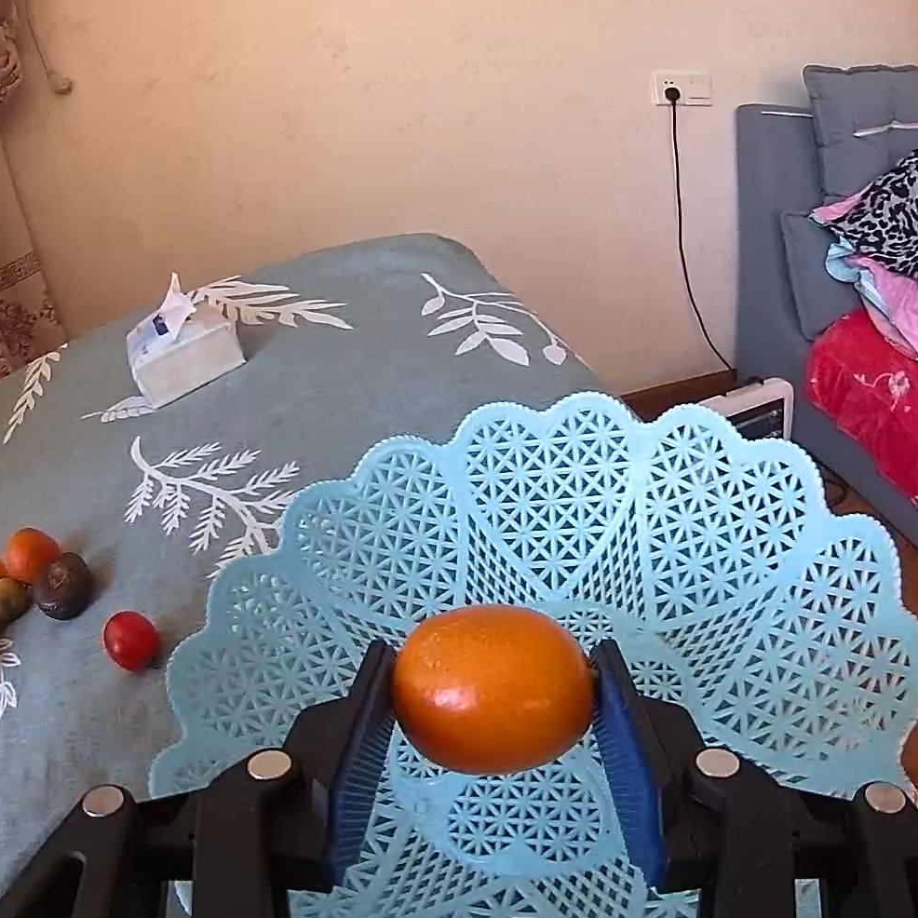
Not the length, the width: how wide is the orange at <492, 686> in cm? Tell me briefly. The orange at <492, 686>: about 3.9 centimeters.
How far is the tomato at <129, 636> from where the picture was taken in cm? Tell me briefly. 21.2 centimeters from the camera.
